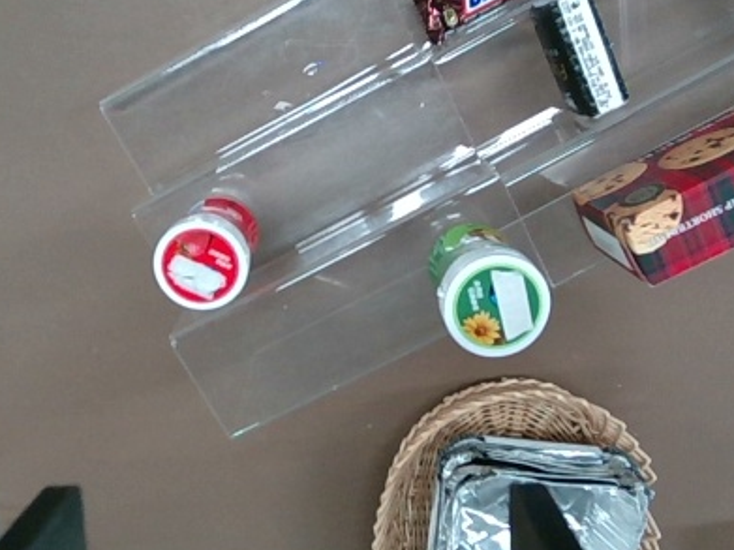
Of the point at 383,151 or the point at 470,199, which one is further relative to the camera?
the point at 383,151

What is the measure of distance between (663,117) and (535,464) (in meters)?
0.276

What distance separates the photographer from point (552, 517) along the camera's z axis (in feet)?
0.417

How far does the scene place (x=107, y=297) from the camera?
0.590 meters

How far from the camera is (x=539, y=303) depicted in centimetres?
36.9

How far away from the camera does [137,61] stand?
53.8cm

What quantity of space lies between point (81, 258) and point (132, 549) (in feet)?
0.857

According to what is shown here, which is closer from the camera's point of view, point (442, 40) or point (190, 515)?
point (442, 40)

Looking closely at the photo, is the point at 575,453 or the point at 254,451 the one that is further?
the point at 254,451

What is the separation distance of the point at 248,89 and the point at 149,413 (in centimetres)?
27.9

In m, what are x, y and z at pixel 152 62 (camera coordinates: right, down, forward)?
(-0.158, -0.156, 0.538)

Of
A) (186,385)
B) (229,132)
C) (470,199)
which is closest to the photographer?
(470,199)

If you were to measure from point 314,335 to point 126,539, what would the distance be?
11.74 inches

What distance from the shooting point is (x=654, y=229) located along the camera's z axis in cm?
37.6

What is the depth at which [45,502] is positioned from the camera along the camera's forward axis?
5.07 inches

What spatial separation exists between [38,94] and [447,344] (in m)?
0.367

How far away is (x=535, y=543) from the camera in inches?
4.74

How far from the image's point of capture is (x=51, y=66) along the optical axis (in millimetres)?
538

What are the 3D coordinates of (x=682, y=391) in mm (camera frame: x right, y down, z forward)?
(261, 96, 632)

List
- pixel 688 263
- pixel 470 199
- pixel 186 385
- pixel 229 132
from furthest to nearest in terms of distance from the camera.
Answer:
pixel 186 385 → pixel 229 132 → pixel 470 199 → pixel 688 263

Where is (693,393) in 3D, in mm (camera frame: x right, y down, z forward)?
(271, 98, 634)

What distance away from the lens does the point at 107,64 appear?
53.9 centimetres

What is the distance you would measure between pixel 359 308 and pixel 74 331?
10.06 inches
